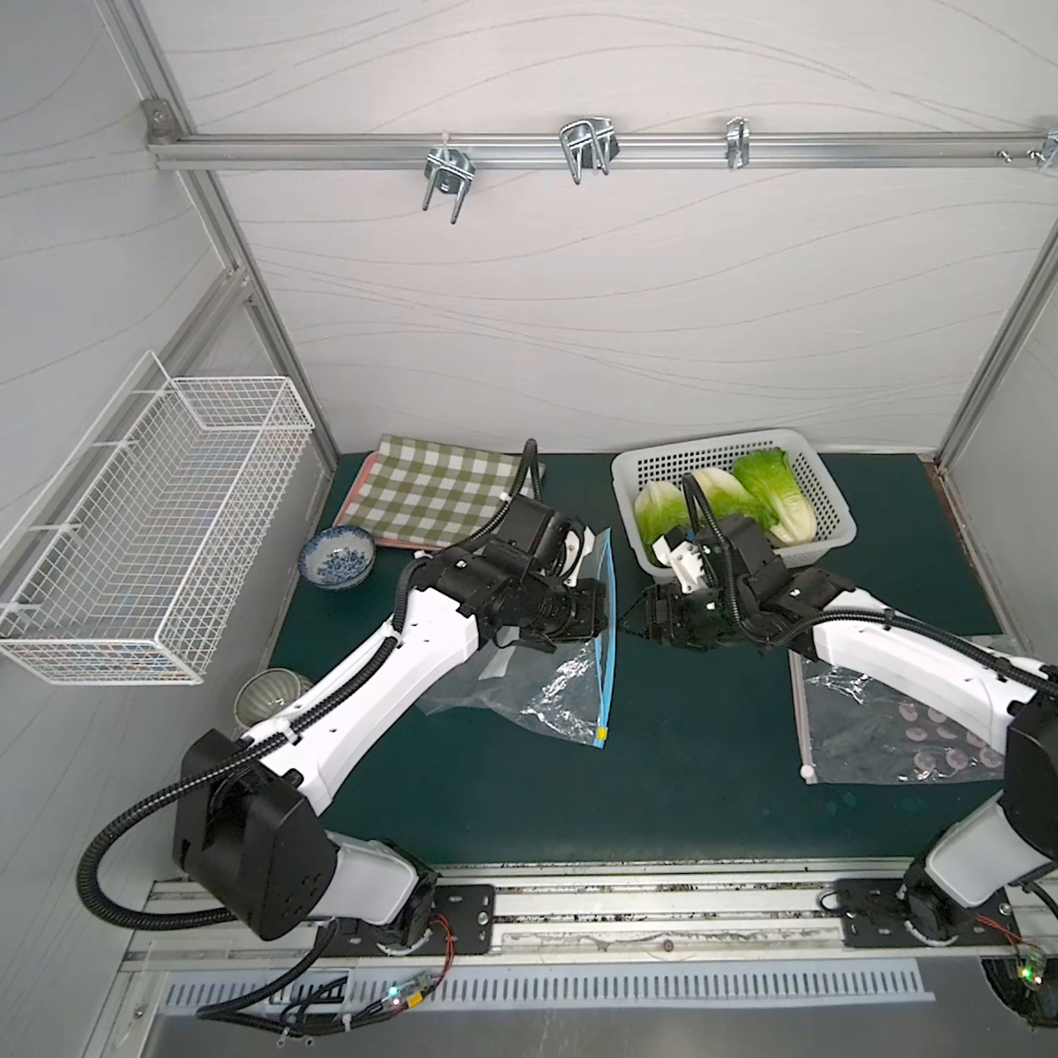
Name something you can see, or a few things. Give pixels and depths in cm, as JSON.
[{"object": "green checkered cloth", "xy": [419, 493], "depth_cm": 117.6}, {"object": "blue white porcelain bowl", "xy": [339, 557], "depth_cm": 107.1}]
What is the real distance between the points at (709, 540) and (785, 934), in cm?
47.9
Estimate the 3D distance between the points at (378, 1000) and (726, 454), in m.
0.894
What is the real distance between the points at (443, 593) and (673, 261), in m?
0.655
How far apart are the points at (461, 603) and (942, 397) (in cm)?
99.7
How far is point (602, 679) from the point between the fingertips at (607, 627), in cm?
6.3
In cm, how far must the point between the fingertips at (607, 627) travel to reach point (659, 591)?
10.0
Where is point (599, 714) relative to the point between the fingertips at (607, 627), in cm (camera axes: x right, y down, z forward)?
-0.8, 9.8, -3.1
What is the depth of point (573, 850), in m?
0.805
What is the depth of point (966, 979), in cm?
71.8
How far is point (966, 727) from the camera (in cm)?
50.4
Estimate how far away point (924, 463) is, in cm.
125.1
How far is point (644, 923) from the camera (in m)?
0.764
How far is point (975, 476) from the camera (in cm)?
119.9
